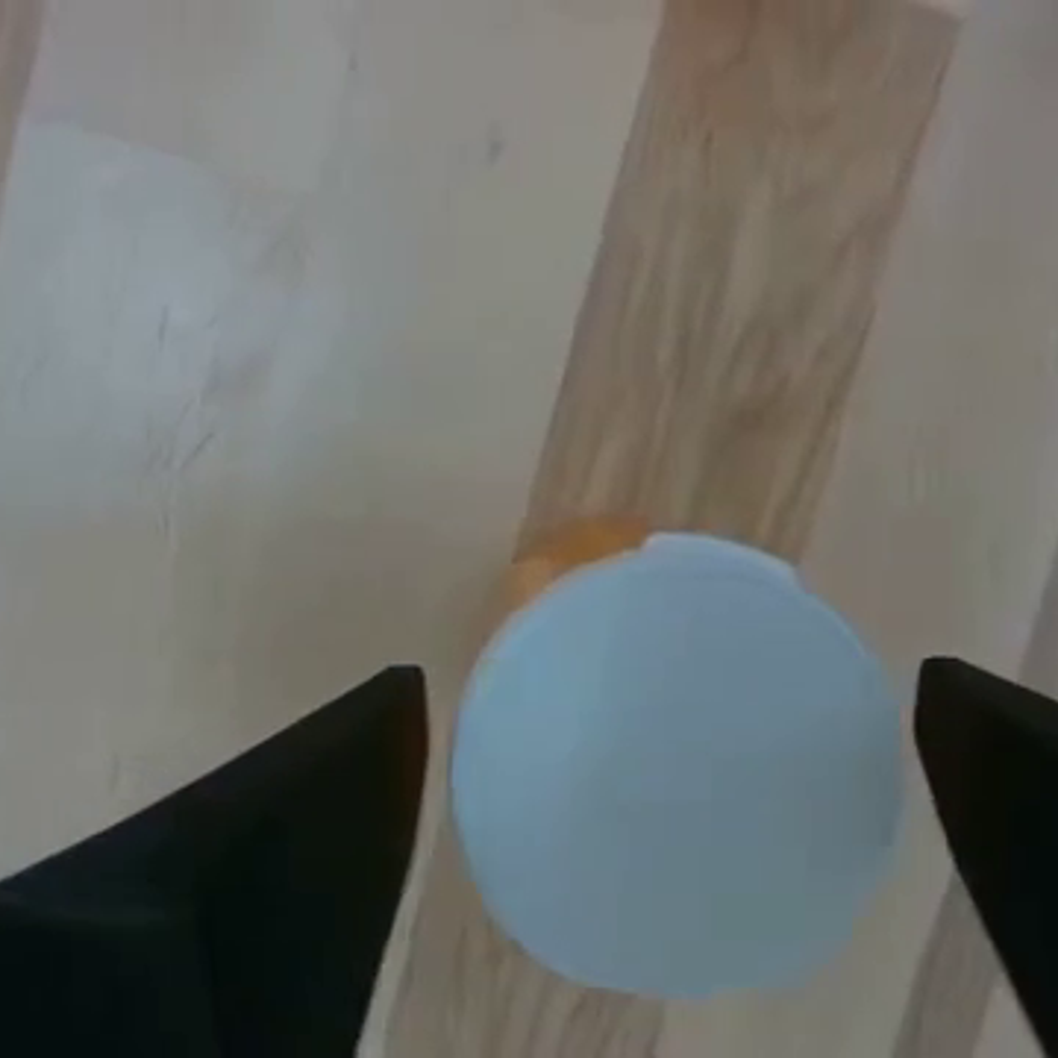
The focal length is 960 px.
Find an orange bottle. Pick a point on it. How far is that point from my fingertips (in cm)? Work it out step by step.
Where the fingertips would meet: at (667, 704), depth ≈ 11.0 cm
Orange bottle: at (680, 756), depth ≈ 9.0 cm
Forward = object depth - fingertip depth = 9.0 - 11.0 = -2.0 cm
Right of the fingertips ≈ -0.1 cm
Down from the fingertips ≈ 0.2 cm
Total distance = √(forward² + right² + down²) = √((-2.0)² + (-0.1)² + 0.2²) = 2.0 cm
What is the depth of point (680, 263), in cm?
14.9
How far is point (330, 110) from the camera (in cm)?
14.1
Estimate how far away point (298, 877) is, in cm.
7.1
